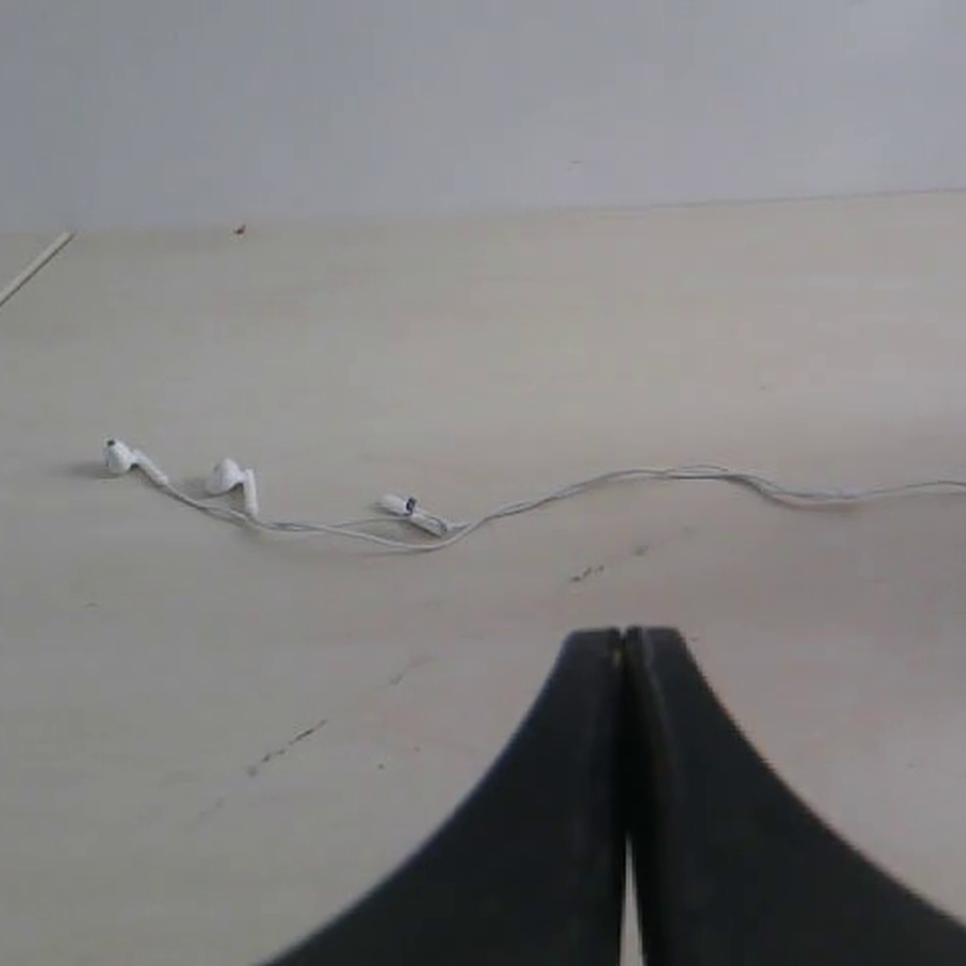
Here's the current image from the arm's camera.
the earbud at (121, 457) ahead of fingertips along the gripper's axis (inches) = 13.1
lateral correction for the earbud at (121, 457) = left
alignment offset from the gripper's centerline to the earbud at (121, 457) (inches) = left: 9.1 and down: 4.0
